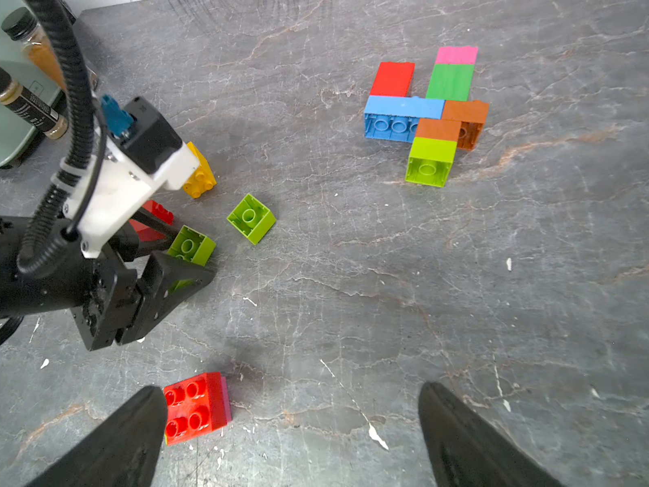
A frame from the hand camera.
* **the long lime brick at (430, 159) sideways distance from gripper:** 0.107 m right
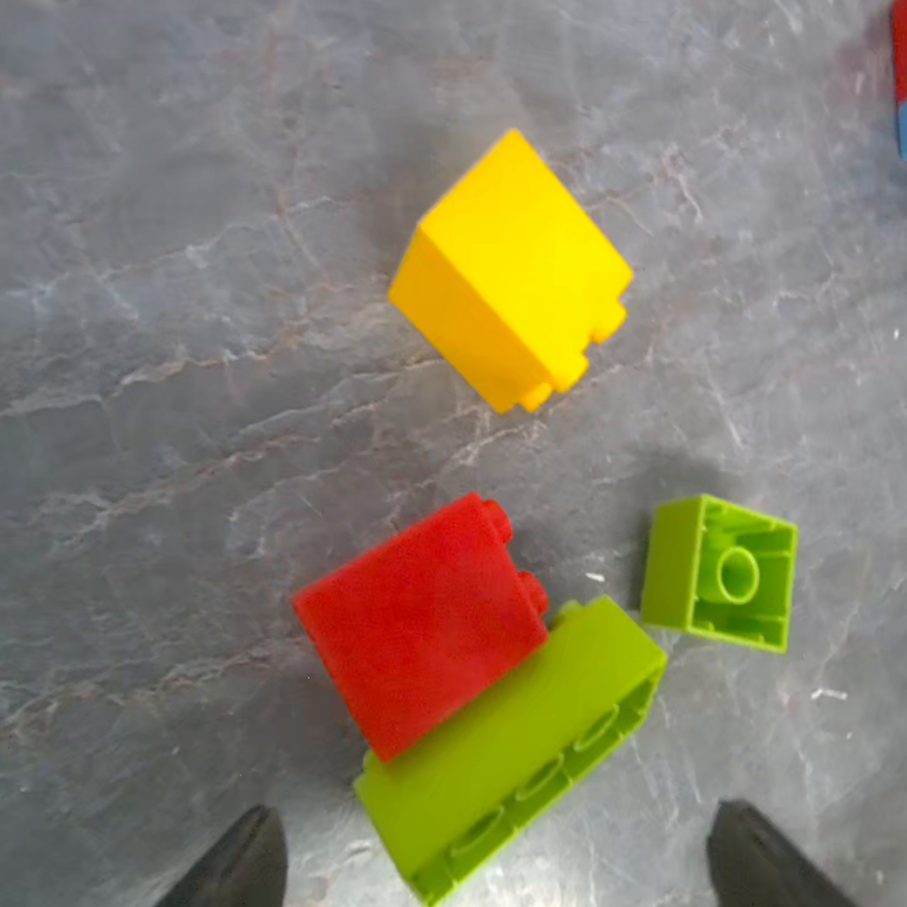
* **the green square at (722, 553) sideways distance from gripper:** 0.057 m right
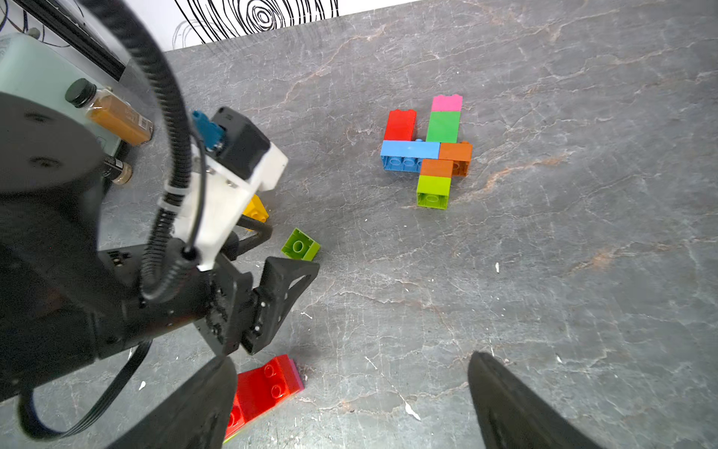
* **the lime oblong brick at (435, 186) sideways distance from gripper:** 0.083 m right
